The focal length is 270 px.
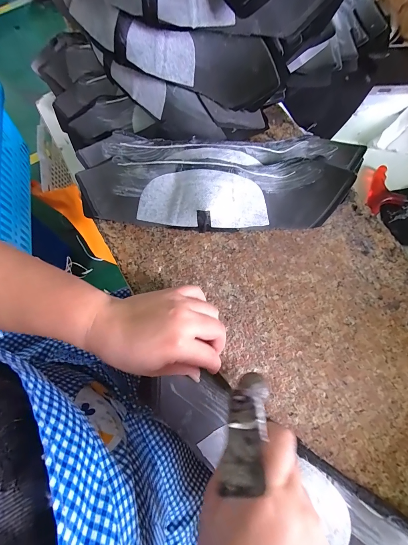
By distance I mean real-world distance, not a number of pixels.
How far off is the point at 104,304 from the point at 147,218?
11.7 centimetres

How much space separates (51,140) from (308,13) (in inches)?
26.41

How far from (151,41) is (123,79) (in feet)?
0.22

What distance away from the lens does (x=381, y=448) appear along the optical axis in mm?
265

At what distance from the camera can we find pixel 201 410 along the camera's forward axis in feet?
0.89

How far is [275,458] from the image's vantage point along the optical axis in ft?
0.57

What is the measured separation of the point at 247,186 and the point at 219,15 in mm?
156

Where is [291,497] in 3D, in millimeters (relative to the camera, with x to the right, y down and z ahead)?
(53, 137, 163)

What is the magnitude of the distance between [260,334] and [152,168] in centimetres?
21.8

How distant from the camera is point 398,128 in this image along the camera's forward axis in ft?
1.25

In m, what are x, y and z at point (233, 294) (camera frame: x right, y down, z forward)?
(0.034, 0.026, 0.309)

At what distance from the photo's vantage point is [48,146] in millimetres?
692

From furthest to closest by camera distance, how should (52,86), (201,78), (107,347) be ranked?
(52,86)
(201,78)
(107,347)

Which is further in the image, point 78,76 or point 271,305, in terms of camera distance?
point 78,76

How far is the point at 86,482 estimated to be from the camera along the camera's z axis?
155 mm

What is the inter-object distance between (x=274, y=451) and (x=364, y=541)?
0.17 metres

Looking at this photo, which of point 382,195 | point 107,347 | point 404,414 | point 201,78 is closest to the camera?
point 107,347

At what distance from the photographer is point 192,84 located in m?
0.32

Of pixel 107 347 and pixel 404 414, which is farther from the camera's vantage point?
pixel 404 414

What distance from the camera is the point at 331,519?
24.0 cm

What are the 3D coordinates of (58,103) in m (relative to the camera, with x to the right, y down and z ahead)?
(-0.211, -0.245, 0.390)

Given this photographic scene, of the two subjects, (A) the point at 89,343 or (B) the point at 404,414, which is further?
(B) the point at 404,414

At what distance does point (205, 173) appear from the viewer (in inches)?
11.21
